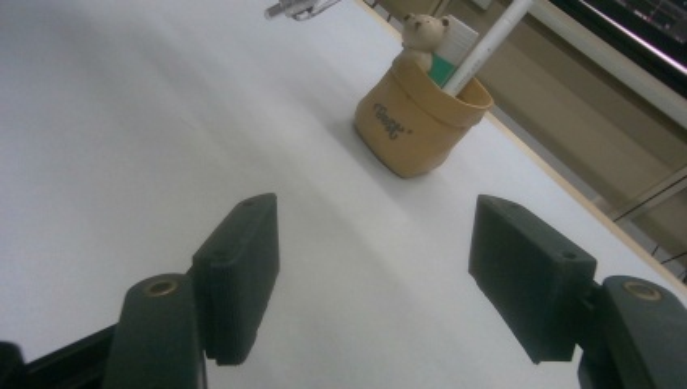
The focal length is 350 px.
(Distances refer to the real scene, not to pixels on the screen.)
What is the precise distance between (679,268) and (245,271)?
229.9cm

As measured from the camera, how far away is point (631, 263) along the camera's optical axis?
372mm

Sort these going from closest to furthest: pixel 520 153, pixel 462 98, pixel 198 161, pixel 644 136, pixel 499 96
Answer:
1. pixel 198 161
2. pixel 462 98
3. pixel 520 153
4. pixel 644 136
5. pixel 499 96

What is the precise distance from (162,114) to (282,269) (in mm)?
123

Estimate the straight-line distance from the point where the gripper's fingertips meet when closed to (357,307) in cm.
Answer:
9.2

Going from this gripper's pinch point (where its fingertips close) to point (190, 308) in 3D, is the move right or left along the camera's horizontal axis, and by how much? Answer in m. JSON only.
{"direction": "left", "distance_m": 0.034}

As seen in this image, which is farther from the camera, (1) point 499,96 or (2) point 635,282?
(1) point 499,96

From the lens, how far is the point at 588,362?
0.066 meters

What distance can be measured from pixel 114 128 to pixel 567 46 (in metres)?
1.687

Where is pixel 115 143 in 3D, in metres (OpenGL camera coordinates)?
(-0.121, 0.027, -0.186)

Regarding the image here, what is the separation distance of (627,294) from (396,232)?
179 millimetres

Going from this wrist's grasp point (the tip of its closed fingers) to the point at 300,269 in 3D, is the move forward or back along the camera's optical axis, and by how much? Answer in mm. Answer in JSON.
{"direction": "forward", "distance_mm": 74}

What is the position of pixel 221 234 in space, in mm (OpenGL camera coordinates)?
(-27, -9, -77)

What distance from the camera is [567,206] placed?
15.66 inches

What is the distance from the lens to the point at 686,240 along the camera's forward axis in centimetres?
142.3

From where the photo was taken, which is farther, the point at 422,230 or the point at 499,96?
the point at 499,96

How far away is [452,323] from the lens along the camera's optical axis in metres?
0.209

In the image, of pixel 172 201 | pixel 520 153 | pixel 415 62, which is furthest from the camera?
pixel 520 153

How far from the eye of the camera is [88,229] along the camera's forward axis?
152 millimetres

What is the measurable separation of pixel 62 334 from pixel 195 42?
23.1 centimetres

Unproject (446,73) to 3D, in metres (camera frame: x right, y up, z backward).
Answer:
(0.077, 0.090, -0.262)

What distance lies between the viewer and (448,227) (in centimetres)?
27.0

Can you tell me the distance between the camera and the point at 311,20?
1.364ft

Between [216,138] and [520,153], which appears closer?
[216,138]

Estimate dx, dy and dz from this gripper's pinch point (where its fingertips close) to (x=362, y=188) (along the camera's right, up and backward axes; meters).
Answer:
(0.005, 0.011, -0.141)

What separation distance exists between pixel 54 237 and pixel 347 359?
0.137m

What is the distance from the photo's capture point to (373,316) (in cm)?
18.7
